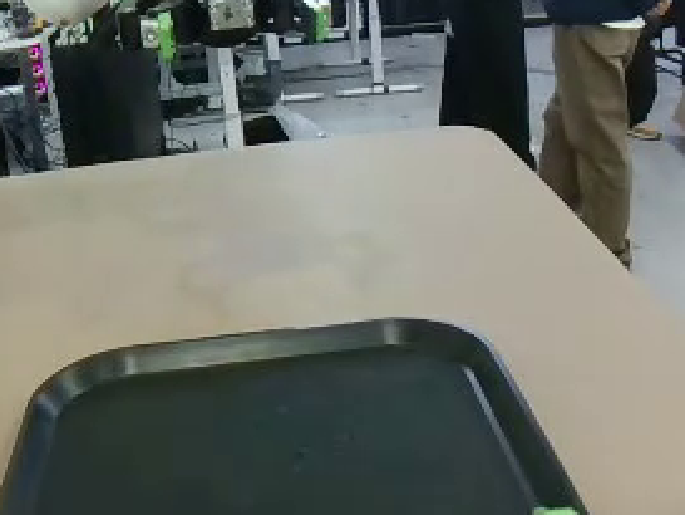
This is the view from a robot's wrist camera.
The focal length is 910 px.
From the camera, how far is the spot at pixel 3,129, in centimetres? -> Estimated at 342.5 centimetres.
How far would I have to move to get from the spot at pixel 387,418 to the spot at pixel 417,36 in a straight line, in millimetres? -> They're about 5156 millimetres apart.
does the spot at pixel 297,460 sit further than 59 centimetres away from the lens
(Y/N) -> N
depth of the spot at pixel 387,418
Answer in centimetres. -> That's 45.5 centimetres.
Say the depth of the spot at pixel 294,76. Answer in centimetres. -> I'd say 504.0 centimetres.
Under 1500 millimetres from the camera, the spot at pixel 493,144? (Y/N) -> Y
